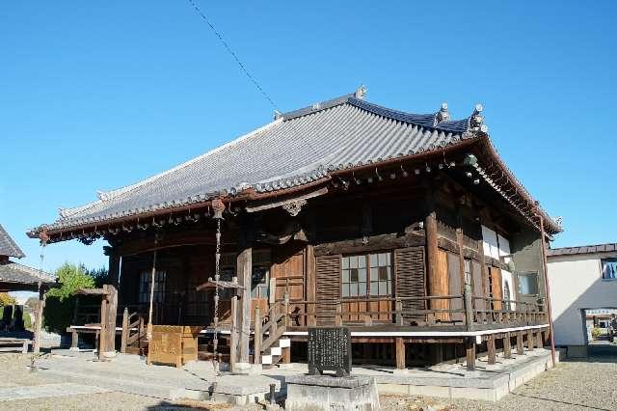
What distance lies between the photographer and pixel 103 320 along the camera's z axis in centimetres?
1448

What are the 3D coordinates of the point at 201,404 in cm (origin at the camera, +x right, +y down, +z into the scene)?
(-188, 351, 883)

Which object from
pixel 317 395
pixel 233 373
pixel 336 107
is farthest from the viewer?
pixel 336 107

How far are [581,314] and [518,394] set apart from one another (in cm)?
1274

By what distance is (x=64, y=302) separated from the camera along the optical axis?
67.2 feet

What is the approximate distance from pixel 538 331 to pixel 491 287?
3.44m

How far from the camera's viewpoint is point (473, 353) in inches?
410

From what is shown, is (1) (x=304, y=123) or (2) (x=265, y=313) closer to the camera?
(2) (x=265, y=313)

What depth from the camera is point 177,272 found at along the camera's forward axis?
16.9 m

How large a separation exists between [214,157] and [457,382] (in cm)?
1455

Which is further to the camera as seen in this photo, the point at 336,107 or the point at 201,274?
the point at 336,107

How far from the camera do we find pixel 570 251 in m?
21.7

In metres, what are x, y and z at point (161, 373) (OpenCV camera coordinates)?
(-3.28, 3.75, 11.18)

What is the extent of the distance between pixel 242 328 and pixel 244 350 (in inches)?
19.6

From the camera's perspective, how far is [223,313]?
15.0 meters

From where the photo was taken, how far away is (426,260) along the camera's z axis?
12.1 meters

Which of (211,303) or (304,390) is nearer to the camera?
(304,390)

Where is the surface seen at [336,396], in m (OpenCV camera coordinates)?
(0.46, 3.08, 8.11)

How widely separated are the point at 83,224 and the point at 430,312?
10.2 m

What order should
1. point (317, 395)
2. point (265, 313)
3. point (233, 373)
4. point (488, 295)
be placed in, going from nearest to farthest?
point (317, 395) → point (233, 373) → point (265, 313) → point (488, 295)

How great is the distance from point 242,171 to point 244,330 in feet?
20.6

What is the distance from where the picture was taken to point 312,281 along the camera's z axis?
45.0ft

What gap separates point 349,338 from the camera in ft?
28.4
